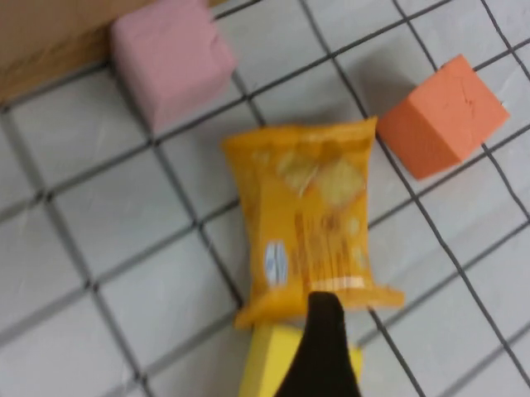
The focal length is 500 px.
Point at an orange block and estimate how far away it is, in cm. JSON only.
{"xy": [451, 113], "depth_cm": 23.3}
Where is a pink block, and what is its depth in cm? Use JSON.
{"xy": [174, 59], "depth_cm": 20.4}
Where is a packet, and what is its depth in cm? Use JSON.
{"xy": [301, 175], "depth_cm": 21.4}
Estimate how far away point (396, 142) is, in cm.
25.3
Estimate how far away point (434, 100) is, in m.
0.233
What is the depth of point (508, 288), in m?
0.254
